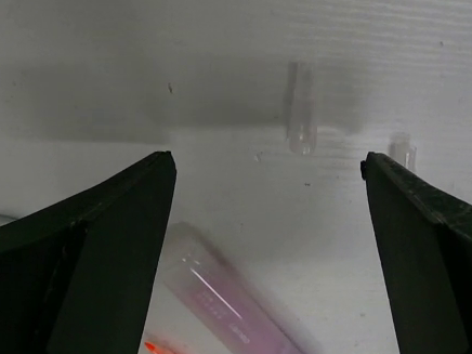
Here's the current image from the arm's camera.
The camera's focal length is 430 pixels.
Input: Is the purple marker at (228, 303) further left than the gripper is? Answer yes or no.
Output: yes
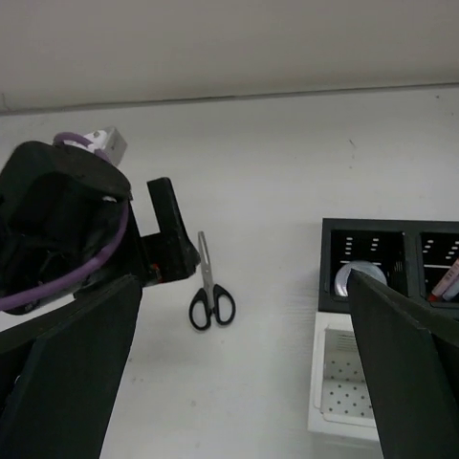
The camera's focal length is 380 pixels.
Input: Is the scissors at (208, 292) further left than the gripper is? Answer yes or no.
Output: yes
